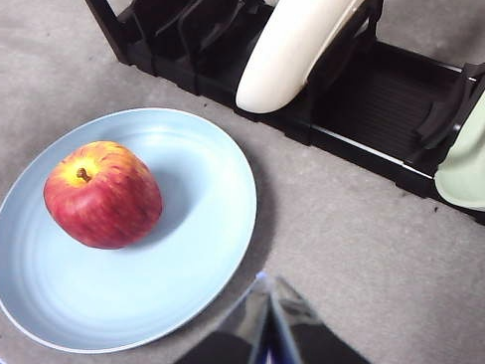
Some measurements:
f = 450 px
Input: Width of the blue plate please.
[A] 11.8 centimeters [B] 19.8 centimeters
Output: B
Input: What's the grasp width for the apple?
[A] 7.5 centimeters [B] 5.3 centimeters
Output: A
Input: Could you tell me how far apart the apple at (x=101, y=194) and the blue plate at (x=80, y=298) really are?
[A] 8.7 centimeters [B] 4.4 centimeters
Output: A
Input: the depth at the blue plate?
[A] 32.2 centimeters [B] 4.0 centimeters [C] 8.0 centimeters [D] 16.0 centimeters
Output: A
